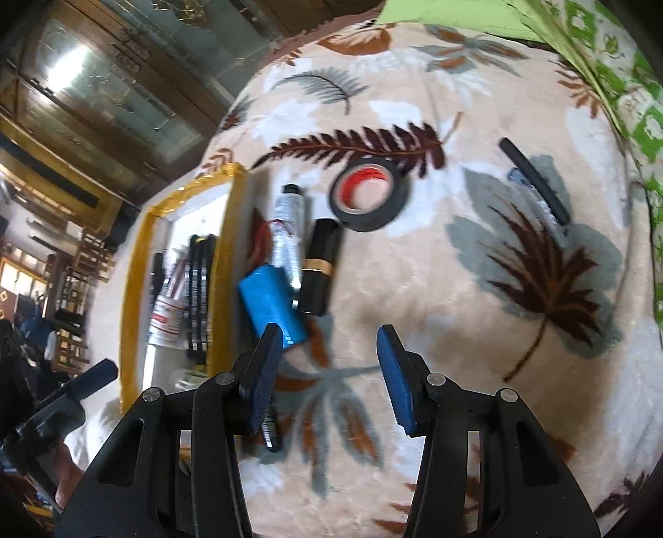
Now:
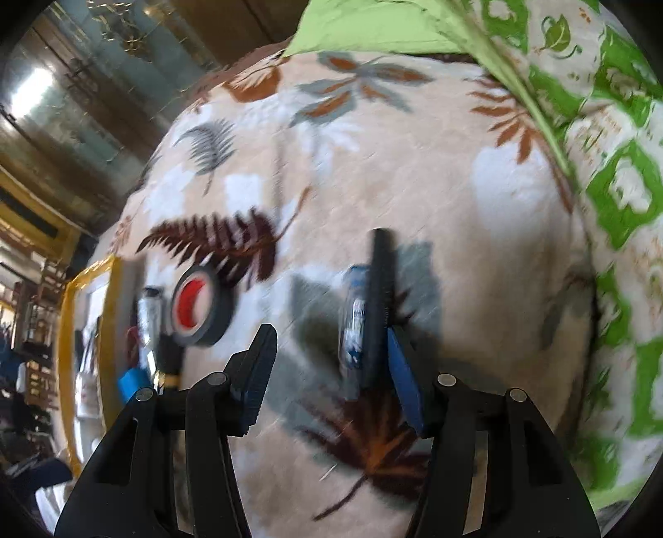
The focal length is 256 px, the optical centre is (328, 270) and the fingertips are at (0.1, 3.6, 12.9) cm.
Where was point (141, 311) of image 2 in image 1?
[283, 205]
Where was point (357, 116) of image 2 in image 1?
[481, 73]
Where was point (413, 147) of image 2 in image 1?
[527, 99]
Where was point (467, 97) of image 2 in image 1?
[553, 73]
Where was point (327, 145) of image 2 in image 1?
[464, 87]
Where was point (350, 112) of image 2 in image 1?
[473, 69]
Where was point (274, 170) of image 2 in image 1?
[426, 98]
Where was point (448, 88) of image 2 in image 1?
[539, 65]
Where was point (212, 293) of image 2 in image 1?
[390, 177]
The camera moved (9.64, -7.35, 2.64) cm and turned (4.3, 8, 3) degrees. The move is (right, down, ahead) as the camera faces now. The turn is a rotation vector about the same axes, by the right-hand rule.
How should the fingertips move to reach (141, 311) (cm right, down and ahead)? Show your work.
Same point in image 1: (283, 205)
Lens distortion: too large to triangulate
Estimated depth: about 18.2 cm
Right of the camera: about -16.7 cm
Down from the camera: about 3.7 cm
Offset = (right, down, depth) - fingertips = (-16.7, 3.7, 18.2) - (0.1, 3.6, 12.9) = (-16.8, 0.1, 5.3) cm
Between the fingers? no
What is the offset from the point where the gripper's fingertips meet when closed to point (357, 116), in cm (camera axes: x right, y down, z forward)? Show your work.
Same point in image 1: (481, 73)
Lens distortion: too large to triangulate
Estimated depth: about 17.2 cm
Right of the camera: about 2.3 cm
Down from the camera: about -12.0 cm
Offset = (right, down, depth) - fingertips = (2.3, -12.0, 17.2) - (0.1, 3.6, 12.9) = (2.2, -15.6, 4.3) cm
Between the fingers? no
